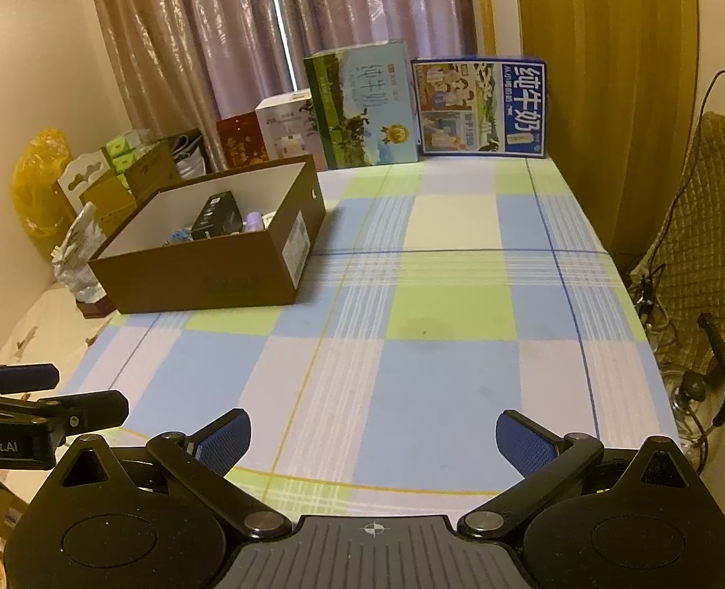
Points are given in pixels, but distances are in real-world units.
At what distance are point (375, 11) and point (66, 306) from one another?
1.753 m

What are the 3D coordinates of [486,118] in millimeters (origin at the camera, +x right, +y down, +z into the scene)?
(261, -383, 714)

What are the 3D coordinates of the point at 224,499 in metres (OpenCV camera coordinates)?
(-0.027, 0.038, 0.061)

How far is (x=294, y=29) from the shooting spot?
132.3 cm

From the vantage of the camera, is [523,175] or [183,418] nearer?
[183,418]

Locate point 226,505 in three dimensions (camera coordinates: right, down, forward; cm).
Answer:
(-2.6, 3.9, 5.9)

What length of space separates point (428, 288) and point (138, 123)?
210.0cm

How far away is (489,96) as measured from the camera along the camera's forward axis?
2.228 feet

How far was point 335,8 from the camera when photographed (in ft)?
4.168

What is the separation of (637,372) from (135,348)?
2.160ft

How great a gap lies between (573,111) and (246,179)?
76.1cm

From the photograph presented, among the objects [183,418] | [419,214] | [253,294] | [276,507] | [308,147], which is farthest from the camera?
[308,147]

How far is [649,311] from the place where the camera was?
0.665 m

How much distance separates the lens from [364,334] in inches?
17.14

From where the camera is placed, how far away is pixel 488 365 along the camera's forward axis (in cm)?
36.9

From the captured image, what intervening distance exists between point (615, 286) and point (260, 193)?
1.975 ft

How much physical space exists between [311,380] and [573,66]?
869mm

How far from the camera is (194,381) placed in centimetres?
42.0

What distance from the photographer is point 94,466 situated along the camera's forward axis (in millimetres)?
65

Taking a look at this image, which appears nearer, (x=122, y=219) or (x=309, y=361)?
(x=309, y=361)

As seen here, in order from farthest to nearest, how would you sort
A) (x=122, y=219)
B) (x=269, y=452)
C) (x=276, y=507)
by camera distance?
1. (x=122, y=219)
2. (x=269, y=452)
3. (x=276, y=507)

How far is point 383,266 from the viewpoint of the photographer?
0.529m

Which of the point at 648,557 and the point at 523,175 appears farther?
the point at 523,175
